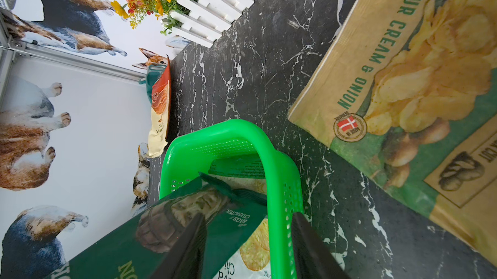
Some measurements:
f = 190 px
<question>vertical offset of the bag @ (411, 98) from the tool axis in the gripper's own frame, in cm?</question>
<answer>Move 3.1 centimeters up.</answer>
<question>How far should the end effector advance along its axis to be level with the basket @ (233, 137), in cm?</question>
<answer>Close to 12.6 centimeters.</answer>
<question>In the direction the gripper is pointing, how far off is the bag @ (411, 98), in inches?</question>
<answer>3.2 inches in the pointing direction.</answer>
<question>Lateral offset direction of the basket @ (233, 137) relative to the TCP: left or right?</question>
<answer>The answer is left.</answer>
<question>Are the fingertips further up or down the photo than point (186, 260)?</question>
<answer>The fingertips are further up in the photo.</answer>
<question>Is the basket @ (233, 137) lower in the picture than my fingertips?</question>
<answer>No.</answer>
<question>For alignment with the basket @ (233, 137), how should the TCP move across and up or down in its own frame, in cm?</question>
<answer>It's 2.0 centimeters left and 3.5 centimeters down.</answer>
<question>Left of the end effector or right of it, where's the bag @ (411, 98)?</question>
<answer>Right, judging by the image.</answer>
